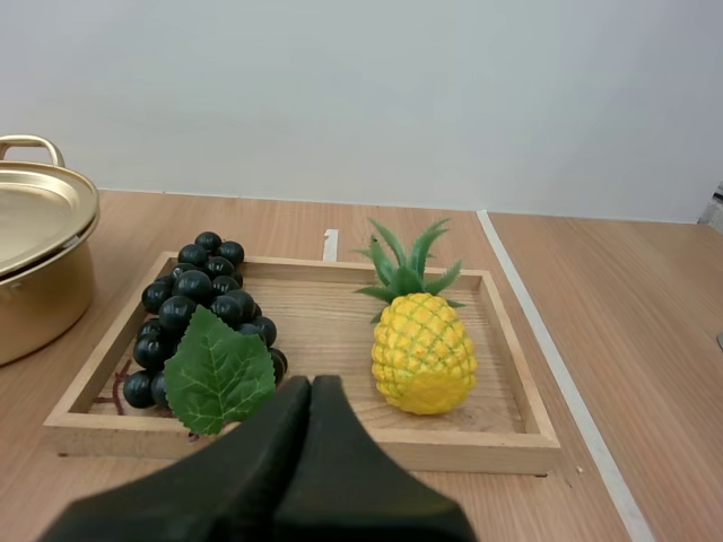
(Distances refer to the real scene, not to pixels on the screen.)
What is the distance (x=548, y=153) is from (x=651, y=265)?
0.150 metres

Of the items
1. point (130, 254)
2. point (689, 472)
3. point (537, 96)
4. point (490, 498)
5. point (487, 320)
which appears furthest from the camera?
point (537, 96)

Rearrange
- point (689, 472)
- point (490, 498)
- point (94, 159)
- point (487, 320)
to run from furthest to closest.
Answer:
point (94, 159), point (487, 320), point (689, 472), point (490, 498)

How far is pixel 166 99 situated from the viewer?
41.8 cm

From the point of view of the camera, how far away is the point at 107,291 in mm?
335

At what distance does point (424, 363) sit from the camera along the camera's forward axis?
222 millimetres

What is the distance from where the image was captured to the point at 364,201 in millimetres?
482

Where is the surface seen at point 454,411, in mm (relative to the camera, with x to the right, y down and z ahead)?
(53, 80, 258)

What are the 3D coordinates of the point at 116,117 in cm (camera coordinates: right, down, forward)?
(-24.4, -15.5, 42.7)

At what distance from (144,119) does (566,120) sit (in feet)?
1.376

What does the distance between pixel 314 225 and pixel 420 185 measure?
0.408 ft

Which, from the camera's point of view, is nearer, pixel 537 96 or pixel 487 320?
pixel 487 320

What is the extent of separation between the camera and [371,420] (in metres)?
0.249

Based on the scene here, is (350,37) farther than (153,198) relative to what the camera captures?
No

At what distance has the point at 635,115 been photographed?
433 millimetres

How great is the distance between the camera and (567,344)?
0.322m

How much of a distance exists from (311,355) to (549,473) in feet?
0.506

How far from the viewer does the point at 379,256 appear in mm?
299

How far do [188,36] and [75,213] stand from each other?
0.201 meters

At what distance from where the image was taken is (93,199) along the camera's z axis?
297 mm

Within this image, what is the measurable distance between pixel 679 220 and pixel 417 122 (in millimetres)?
332

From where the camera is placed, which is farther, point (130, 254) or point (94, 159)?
point (94, 159)

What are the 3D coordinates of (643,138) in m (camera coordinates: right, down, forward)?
(0.287, -0.142, 0.447)
